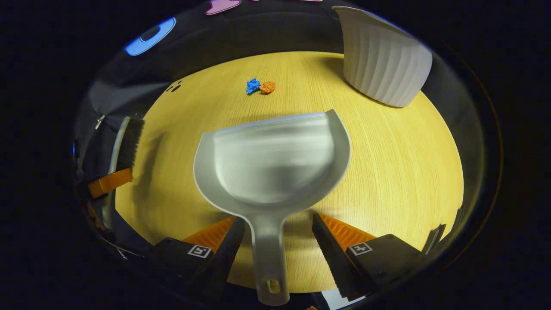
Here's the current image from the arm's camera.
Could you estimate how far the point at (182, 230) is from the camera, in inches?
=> 5.7
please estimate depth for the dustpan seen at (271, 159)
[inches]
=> 6.5
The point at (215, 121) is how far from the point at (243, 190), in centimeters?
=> 15.1
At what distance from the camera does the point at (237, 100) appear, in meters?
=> 0.237
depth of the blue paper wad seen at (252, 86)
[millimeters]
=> 223
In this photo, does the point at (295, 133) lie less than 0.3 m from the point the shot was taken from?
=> yes
